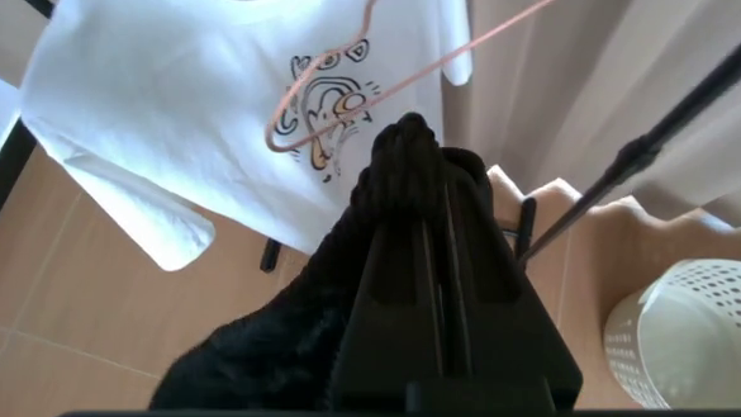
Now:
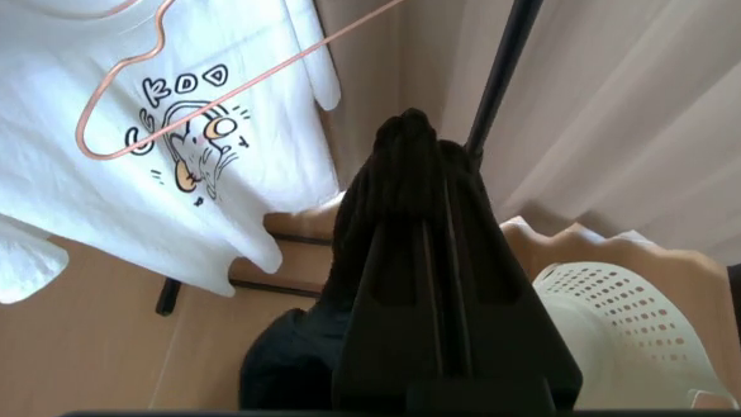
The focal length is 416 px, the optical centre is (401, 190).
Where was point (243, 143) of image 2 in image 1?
[367, 118]
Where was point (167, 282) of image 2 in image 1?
[271, 242]
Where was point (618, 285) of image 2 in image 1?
out of view
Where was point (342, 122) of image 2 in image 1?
[469, 96]
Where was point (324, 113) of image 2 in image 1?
[452, 88]
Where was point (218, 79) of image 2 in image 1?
[359, 54]
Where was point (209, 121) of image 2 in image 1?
[341, 96]
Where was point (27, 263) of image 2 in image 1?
[186, 235]
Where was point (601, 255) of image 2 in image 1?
[727, 246]
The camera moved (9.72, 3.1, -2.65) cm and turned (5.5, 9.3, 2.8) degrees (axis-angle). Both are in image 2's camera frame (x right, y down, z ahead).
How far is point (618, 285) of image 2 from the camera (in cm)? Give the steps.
Match in image 1: out of view, so can't triangulate
Estimated depth ≈ 104.0 cm
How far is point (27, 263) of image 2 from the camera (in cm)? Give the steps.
Match in image 1: (186, 235)
Lens distortion: too large to triangulate
Estimated depth ≈ 46.4 cm
